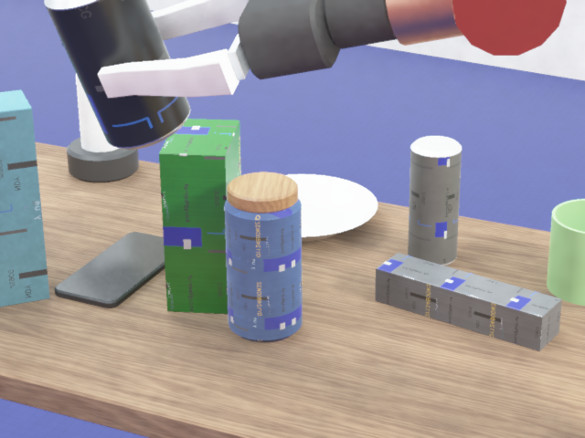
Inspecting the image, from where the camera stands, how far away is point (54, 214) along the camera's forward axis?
5.259 ft

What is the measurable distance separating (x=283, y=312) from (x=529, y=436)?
27.0 centimetres

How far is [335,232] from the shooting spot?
59.05 inches

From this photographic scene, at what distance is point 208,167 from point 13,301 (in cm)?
25.9

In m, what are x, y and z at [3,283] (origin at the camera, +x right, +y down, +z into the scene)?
(-0.293, 0.065, 1.387)

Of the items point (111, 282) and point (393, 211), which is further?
point (393, 211)

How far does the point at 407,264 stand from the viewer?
4.565 ft

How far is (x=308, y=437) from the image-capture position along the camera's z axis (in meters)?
1.18

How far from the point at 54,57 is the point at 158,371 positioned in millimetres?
4014

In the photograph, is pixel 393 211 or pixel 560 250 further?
pixel 393 211

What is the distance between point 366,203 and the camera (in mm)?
1582

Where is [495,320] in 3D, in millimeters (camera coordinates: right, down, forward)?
(196, 98, 1322)

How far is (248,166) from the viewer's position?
4150 millimetres

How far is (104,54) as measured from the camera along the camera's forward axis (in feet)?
3.08

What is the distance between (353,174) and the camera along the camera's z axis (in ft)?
13.40

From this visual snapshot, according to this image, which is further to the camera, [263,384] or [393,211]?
[393,211]

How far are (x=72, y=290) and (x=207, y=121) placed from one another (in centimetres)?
22.3

